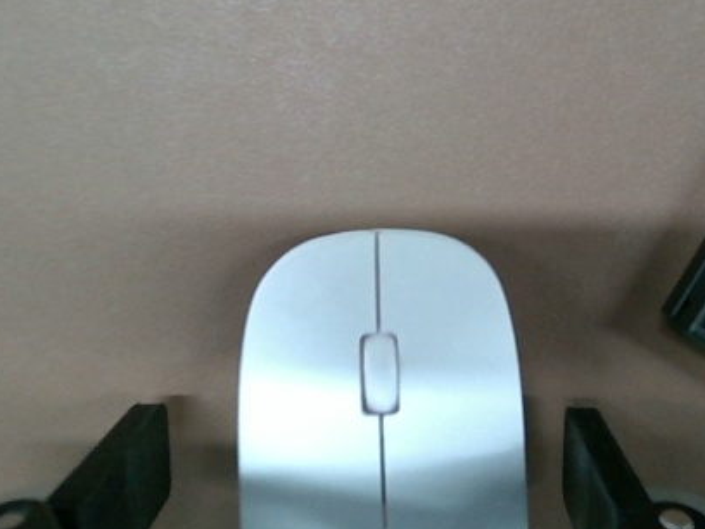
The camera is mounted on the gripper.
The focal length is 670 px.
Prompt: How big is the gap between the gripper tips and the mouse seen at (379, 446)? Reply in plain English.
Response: Measured at the fingertips, my distance to the mouse seen at (379, 446) is 3.5 cm.

